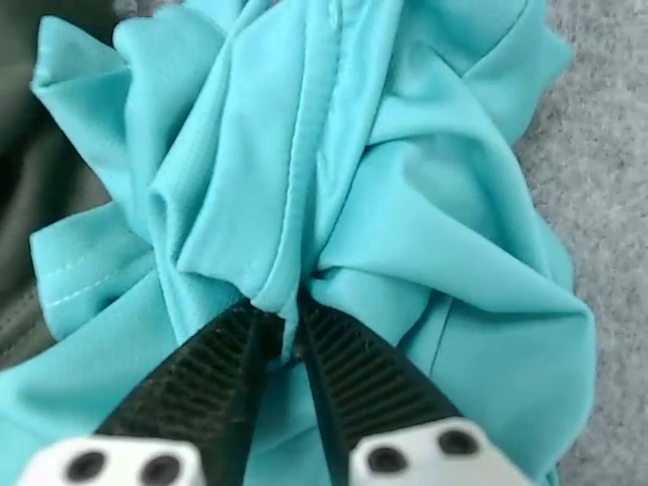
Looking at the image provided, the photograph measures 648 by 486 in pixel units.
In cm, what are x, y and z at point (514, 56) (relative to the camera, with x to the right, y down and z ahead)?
(5.0, -4.6, 11.9)

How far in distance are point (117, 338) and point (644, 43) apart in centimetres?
19.0

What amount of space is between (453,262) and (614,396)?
93 millimetres

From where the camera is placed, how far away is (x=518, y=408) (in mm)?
120

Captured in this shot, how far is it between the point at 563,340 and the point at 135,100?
0.123 meters

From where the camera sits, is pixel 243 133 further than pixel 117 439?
Yes

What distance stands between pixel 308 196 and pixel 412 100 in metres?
0.036

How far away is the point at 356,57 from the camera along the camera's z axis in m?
0.113

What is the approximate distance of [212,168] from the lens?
115mm

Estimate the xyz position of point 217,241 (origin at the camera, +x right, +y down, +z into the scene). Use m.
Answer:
(-0.025, 0.001, 0.114)

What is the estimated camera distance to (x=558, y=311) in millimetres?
117

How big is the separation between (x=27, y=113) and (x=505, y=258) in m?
0.134

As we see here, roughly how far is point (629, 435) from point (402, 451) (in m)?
0.127

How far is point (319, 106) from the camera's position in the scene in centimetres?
11.4

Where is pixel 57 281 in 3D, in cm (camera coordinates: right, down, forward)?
(-6.6, 1.1, 11.6)

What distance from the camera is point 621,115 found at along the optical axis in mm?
155

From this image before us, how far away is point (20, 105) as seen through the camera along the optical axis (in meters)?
0.128

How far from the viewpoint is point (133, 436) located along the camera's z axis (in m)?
0.080

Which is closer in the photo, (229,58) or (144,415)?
(144,415)

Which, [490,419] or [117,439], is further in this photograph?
[490,419]

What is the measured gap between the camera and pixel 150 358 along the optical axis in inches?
4.78
